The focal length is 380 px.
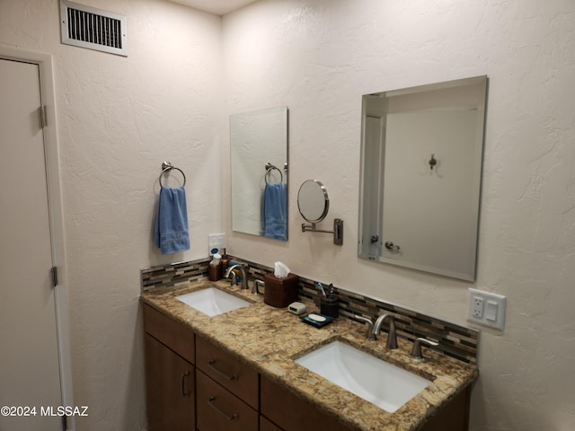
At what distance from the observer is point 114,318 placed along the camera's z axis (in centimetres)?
206

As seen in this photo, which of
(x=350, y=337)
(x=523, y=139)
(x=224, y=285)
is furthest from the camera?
(x=224, y=285)

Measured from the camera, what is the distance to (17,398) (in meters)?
1.80

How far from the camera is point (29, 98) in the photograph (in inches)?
66.8

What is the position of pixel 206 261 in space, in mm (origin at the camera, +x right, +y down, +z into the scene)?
(-508, 289, 2383)

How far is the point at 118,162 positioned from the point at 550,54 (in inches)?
74.3

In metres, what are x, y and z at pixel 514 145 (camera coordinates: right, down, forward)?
(0.74, -0.23, 1.24)

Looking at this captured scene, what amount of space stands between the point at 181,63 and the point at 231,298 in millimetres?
1367

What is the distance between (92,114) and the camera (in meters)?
1.89

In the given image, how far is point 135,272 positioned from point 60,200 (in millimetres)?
539

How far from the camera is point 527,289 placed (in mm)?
1248

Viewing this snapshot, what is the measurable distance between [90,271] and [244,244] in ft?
2.77

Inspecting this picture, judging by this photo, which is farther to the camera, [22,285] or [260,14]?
[260,14]

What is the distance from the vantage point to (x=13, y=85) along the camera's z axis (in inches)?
65.2

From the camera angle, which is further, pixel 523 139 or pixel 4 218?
pixel 4 218

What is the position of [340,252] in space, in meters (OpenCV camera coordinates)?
(0.25, 0.18, 1.79)

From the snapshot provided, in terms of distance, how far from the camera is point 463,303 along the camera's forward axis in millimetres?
1398

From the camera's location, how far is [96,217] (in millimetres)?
1945

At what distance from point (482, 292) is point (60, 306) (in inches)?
74.3

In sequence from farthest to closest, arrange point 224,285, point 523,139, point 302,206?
point 224,285, point 302,206, point 523,139

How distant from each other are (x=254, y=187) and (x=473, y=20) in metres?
1.33

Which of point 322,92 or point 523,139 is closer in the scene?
point 523,139

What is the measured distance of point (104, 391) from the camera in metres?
2.06
